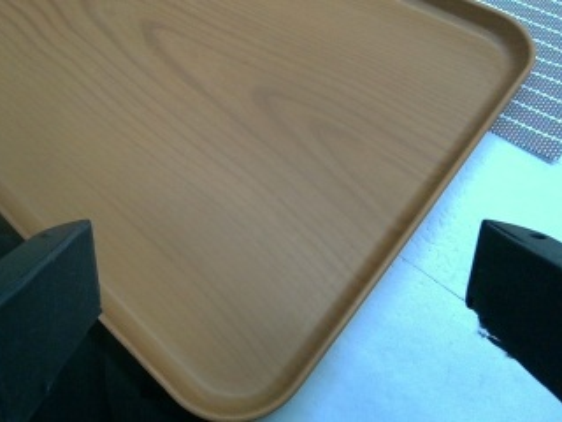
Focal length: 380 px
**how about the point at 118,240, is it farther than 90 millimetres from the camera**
yes

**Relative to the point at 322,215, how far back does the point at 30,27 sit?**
62 millimetres

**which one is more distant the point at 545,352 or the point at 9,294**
the point at 545,352

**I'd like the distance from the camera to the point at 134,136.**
209 millimetres

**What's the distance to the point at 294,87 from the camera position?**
222 millimetres

